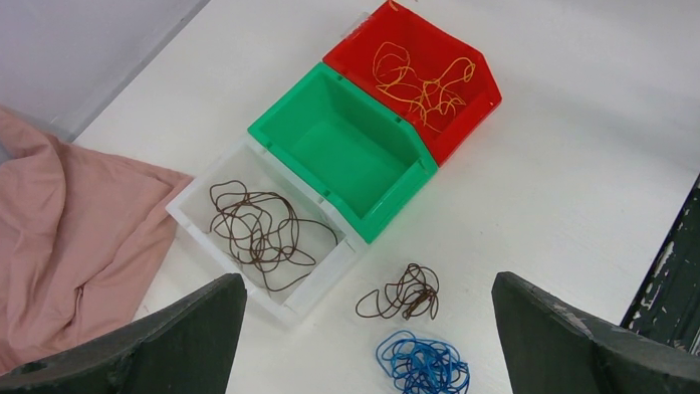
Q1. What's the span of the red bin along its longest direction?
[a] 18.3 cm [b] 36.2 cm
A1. [a] 18.3 cm

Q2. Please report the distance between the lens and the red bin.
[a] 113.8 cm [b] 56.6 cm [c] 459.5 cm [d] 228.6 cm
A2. [b] 56.6 cm

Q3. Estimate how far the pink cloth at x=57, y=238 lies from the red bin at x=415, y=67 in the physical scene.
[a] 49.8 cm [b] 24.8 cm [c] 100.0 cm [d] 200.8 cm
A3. [a] 49.8 cm

